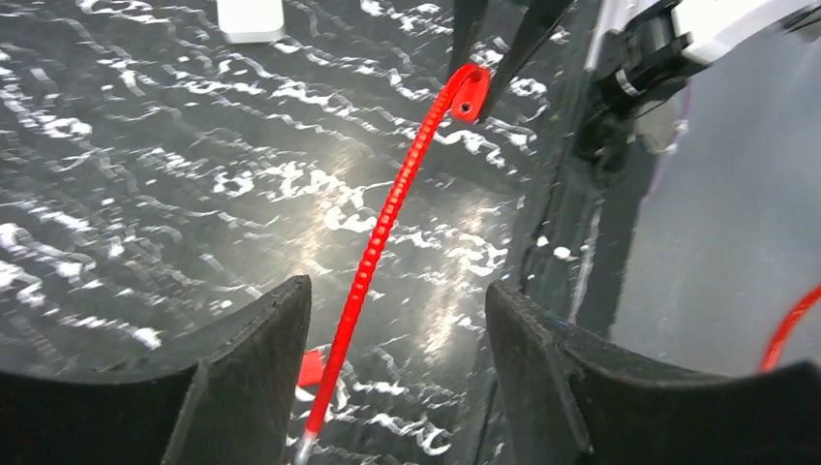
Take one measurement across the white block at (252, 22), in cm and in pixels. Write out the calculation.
Actual size ≈ 7.6 cm
Edge pixels: (218, 22), (284, 22)
Size in pixels = 284 - 218 = 66 px
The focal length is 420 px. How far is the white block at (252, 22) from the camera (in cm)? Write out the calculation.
Depth = focal length · actual size / size in pixels = 420 · 7.6 / 66 = 48.4 cm
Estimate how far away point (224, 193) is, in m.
0.474
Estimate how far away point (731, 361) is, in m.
0.522
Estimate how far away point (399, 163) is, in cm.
50.9
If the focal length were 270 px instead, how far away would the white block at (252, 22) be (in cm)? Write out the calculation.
Depth = focal length · actual size / size in pixels = 270 · 7.6 / 66 = 31.1 cm
